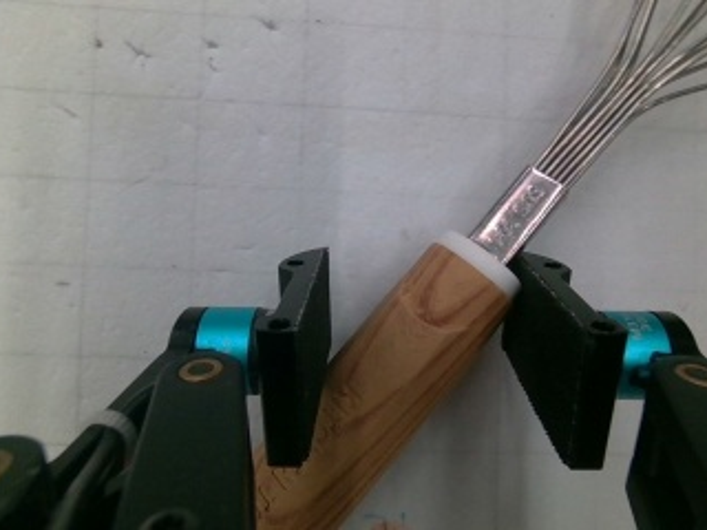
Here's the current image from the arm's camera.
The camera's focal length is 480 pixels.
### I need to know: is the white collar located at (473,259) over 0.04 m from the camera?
yes

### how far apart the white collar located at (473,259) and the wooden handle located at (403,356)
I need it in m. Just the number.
0.024

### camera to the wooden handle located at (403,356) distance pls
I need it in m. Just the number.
0.095

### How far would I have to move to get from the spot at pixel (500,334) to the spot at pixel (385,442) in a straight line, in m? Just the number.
0.040

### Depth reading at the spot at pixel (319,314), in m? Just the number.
0.084

